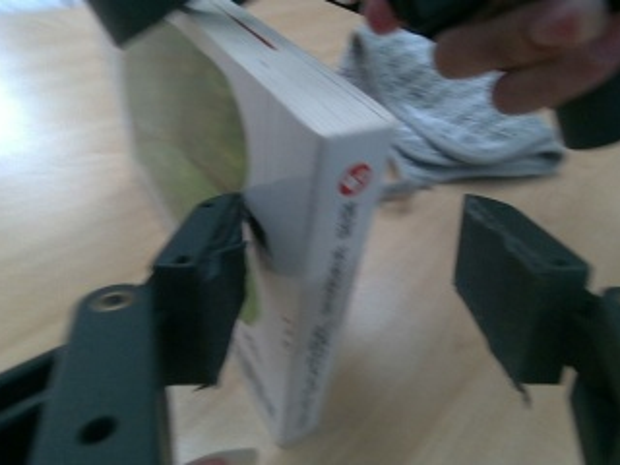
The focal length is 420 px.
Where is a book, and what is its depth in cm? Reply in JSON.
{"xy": [252, 123], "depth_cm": 9.1}
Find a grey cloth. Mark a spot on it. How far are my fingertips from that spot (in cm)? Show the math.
Where the fingertips would meet: pixel (363, 256), depth ~ 11.2 cm
Grey cloth: pixel (458, 140), depth ~ 28.3 cm
Forward = object depth - fingertip depth = 28.3 - 11.2 = 17.1 cm
Right of the fingertips ~ 8.0 cm
Down from the fingertips ~ -6.8 cm
Total distance = sqrt(forward**2 + right**2 + down**2) = sqrt(17.1**2 + 8.0**2 + (-6.8)**2) = 20.1 cm
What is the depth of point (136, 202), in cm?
23.1
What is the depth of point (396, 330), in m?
0.192
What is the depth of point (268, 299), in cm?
12.2
